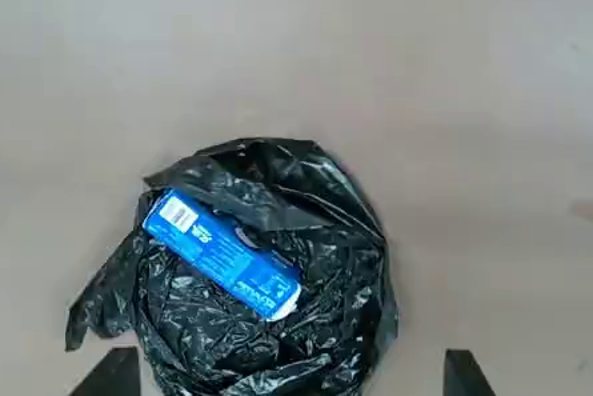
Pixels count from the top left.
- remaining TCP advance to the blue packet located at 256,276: 40 cm
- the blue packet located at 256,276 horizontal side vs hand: left
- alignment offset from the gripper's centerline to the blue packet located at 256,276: left: 7 cm, down: 10 cm
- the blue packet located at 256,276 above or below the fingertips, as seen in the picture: above
